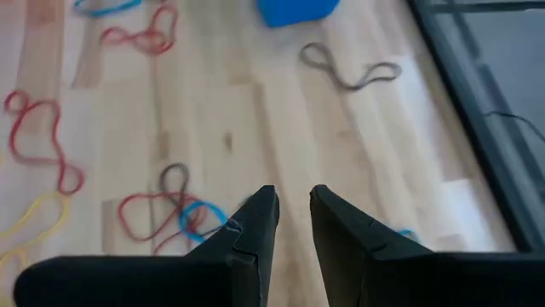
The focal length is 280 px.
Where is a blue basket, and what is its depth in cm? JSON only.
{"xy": [281, 17], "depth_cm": 33.6}
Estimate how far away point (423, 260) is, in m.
0.043
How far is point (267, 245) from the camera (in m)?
0.075
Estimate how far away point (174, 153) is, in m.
0.286
